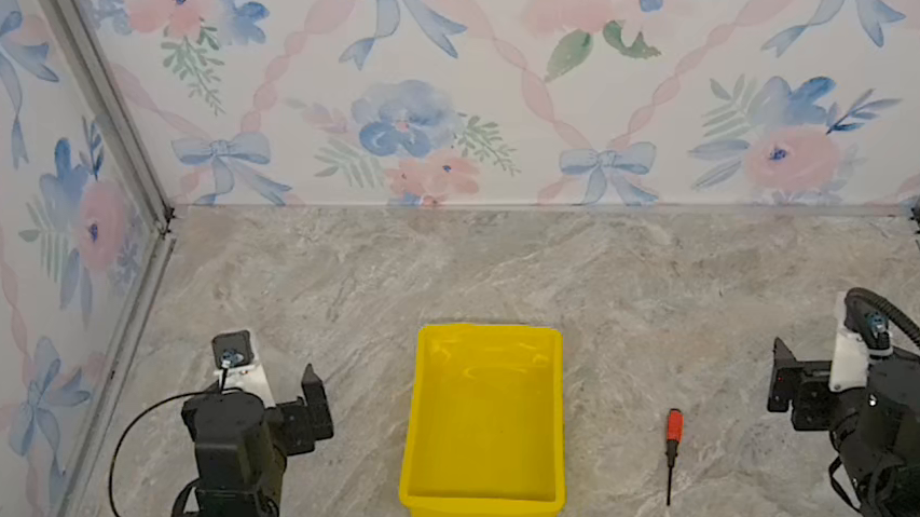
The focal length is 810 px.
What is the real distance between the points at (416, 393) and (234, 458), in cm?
32.3
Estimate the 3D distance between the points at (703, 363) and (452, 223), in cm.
42.1
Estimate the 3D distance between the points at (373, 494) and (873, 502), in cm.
53.8
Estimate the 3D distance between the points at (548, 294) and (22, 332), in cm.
65.0
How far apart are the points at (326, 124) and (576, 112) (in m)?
0.354
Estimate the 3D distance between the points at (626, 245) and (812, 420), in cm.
46.7
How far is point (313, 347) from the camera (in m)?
1.071
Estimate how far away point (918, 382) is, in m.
0.637
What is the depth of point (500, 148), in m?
1.182
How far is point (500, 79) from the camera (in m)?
1.087
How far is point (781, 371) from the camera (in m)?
0.771
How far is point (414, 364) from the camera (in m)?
0.968
